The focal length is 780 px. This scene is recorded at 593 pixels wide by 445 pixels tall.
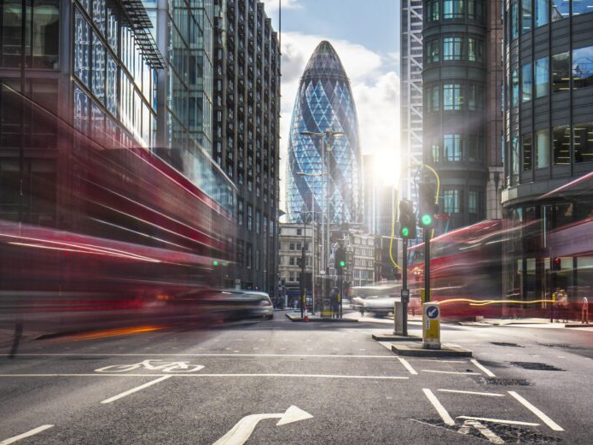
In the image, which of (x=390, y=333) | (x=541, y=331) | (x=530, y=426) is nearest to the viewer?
(x=530, y=426)

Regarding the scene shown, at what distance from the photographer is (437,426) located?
8.60 meters

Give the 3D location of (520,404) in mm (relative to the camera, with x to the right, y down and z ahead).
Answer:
(2987, 2428, 10350)

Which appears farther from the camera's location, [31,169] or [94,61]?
[94,61]

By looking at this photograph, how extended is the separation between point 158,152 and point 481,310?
65.5ft

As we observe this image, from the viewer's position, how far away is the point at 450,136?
242ft

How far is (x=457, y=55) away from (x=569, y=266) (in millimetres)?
55521

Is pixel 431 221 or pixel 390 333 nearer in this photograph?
pixel 431 221

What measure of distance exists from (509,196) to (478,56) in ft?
95.2

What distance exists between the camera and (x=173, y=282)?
2090 centimetres

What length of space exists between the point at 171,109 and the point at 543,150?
88.9ft

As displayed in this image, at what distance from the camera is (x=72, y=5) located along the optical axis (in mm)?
36745

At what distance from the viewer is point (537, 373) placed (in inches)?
565

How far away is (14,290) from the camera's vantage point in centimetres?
1463

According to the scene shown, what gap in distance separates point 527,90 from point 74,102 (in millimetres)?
27482

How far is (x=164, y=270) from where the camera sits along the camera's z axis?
65.3 feet

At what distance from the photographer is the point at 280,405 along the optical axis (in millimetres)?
10049

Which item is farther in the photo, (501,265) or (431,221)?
(501,265)

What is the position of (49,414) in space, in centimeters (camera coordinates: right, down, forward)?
(-289, 224, 921)

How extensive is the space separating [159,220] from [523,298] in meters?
30.9

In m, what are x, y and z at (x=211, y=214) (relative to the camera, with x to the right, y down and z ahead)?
(-2.68, -0.24, 24.60)

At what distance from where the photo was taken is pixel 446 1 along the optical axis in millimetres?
73880

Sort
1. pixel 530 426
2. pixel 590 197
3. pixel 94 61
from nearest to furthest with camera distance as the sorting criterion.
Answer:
pixel 530 426
pixel 590 197
pixel 94 61
